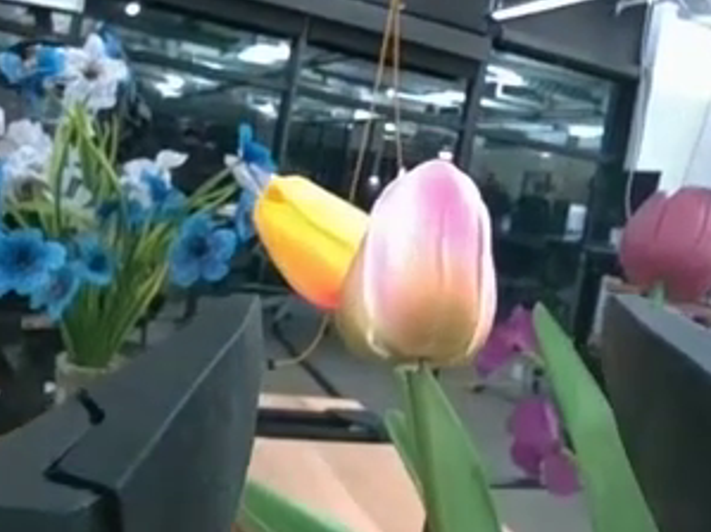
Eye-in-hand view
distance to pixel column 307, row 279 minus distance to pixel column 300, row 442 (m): -0.48
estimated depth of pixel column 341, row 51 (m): 4.80
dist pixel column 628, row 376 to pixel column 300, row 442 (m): 0.64
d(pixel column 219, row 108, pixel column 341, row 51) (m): 0.84
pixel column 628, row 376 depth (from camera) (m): 0.10
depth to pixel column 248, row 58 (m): 4.76
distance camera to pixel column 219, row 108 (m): 4.80
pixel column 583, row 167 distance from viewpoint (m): 5.06
